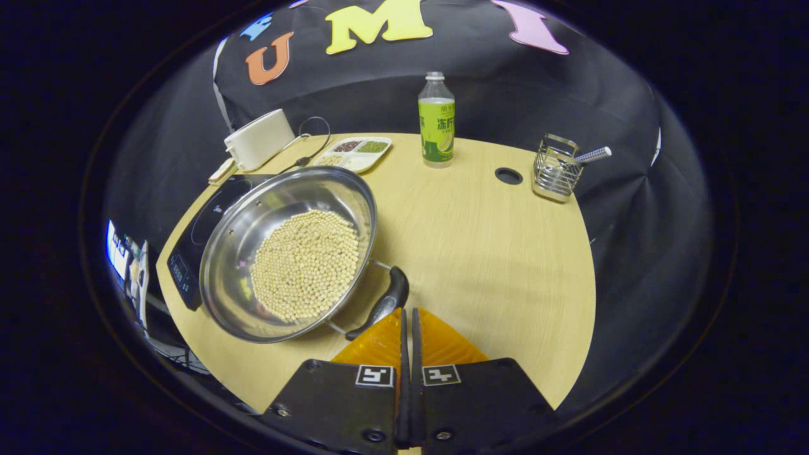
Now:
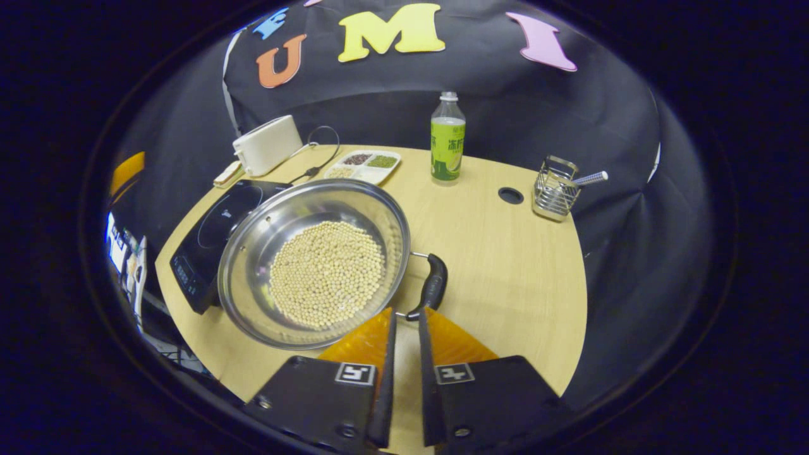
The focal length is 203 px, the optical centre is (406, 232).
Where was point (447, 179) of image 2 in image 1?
[439, 161]
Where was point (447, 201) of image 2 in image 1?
[440, 184]
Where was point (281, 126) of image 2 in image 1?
[271, 120]
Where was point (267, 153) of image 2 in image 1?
[259, 147]
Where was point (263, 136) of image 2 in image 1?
[254, 131]
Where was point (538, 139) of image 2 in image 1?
[536, 120]
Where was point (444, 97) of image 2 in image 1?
[429, 77]
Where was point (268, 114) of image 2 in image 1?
[260, 109]
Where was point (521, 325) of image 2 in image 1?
[523, 315]
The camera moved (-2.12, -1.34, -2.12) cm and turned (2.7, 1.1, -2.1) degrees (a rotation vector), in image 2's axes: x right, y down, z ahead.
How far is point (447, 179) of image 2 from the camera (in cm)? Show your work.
Match in image 1: (439, 161)
Lens distortion: too large to triangulate
Estimated depth ≈ 39.3 cm
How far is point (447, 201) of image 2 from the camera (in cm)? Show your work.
Match in image 1: (440, 184)
Lens distortion: too large to triangulate
Estimated depth ≈ 37.4 cm
